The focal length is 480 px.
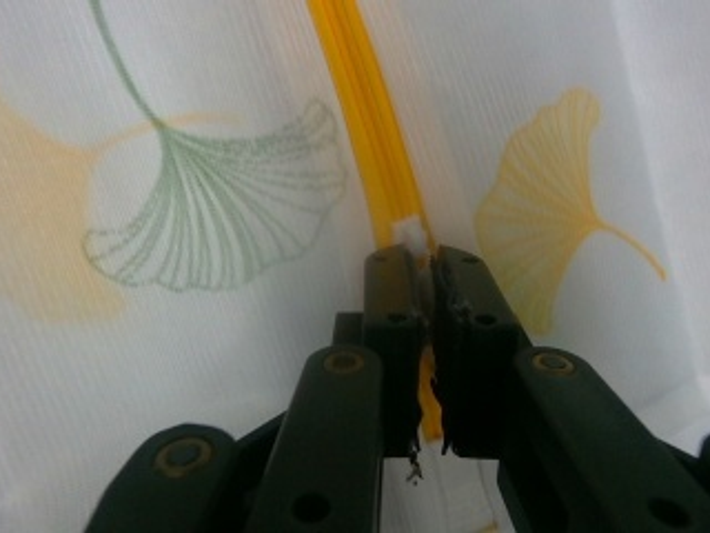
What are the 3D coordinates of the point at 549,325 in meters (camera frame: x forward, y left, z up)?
(0.125, -0.051, -0.015)

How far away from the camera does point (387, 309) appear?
3.08 inches

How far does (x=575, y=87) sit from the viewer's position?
118mm

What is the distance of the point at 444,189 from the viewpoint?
98mm

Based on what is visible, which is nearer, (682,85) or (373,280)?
(373,280)

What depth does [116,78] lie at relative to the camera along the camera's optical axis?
0.335 ft

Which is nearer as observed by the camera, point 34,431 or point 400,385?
point 400,385

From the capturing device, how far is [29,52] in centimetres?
10.1

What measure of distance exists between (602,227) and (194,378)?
109mm

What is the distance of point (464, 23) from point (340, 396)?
3.68 inches

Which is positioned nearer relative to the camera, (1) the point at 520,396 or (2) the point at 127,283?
(1) the point at 520,396

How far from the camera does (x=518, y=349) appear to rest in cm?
7.4

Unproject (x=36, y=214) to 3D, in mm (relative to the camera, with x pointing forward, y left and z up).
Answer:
(104, 67, 11)

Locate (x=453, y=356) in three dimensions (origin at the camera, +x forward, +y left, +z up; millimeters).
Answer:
(78, -16, -15)

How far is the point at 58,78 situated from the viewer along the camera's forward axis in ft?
0.334

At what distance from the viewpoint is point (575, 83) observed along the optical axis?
118 mm

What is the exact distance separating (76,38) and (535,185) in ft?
0.355

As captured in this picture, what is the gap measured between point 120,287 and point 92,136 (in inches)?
1.29

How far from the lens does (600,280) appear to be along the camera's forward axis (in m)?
0.125

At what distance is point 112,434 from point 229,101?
77 millimetres
